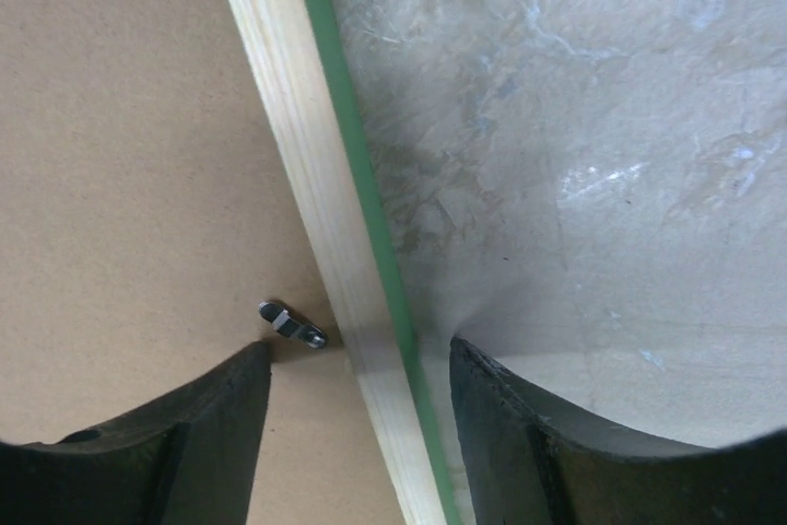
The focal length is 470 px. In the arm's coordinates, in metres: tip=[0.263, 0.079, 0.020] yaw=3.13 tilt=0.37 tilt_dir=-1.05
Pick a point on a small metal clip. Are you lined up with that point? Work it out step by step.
Small metal clip: at (293, 328)
Spot straight below the gripper: (353, 348)
Gap right in the image ~ -0.020 m
Gap up in the image ~ 0.003 m
Image right, in the arm's axes = (cos(yaw), sin(yaw)) = (cos(3.13), sin(3.13)) = (-1.000, 0.012)
Image up, in the arm's axes = (-sin(yaw), cos(yaw)) = (-0.012, -1.000)
Move = gap right * image right + gap up * image up = -0.020 * (-1.000, 0.012) + 0.003 * (-0.012, -1.000) = (0.020, -0.003) m
Goal = tip + move = (0.263, 0.079) + (0.020, -0.003) = (0.283, 0.076) m
Length of the move = sqrt(0.020**2 + (-0.003)**2) = 0.02022 m
Lined up (within 0.02 m)? 0.02022 >= 0.02, so no
